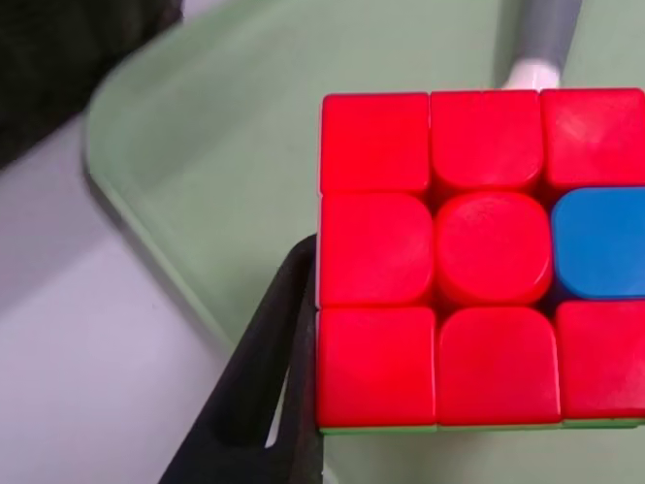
- How far does the cube near <489, 256> sit from the spot at pixel <283, 96>?
- Around 148 mm.
- How far is the spot at pixel <311, 101> from the spot at pixel <64, 367>?
- Around 121 mm.
- Along the viewing direction, how far away is the cube near <489, 256>?
- Around 104 mm.
- Depth reading at the spot at pixel <86, 180>?
- Around 240 mm.
